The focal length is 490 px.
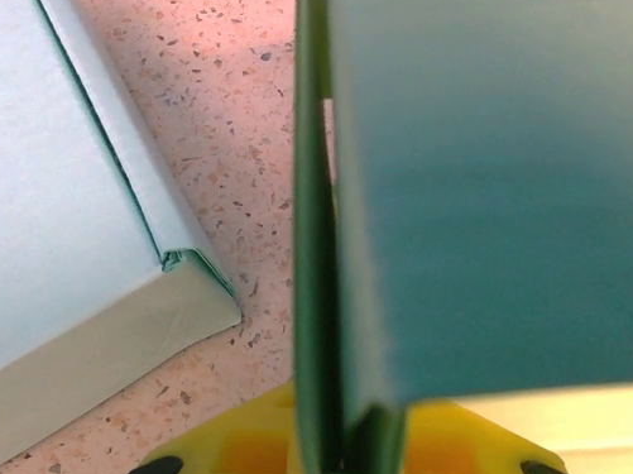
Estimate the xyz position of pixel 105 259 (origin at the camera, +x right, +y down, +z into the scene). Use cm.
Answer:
(-4.0, 0.4, 9.6)

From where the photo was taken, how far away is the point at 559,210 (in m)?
0.062

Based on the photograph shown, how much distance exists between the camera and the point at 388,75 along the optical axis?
0.077 m

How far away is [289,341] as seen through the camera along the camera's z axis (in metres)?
0.130

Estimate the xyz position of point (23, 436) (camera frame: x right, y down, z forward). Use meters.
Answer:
(-0.069, 0.047, 0.120)

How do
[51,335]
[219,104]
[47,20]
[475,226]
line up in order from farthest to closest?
[219,104]
[47,20]
[51,335]
[475,226]

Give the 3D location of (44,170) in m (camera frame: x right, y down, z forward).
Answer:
(-0.055, -0.014, 0.103)

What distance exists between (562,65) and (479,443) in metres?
0.059

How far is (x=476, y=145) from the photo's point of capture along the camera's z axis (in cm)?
6.8

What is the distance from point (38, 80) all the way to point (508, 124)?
99 millimetres

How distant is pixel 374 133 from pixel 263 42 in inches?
4.09

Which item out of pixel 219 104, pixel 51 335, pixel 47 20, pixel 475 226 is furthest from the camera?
pixel 219 104

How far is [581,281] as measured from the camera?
58 millimetres

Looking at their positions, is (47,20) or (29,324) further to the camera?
(47,20)

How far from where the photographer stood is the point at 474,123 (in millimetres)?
70

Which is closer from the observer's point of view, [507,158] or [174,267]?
[507,158]

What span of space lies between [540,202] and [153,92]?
0.130m

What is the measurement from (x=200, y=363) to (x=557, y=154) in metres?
0.101

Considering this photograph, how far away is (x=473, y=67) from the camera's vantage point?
0.249 ft

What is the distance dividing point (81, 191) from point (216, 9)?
0.094 metres

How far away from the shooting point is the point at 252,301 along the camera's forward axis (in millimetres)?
134

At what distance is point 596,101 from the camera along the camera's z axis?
71 mm

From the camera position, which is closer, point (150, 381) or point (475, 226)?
point (475, 226)
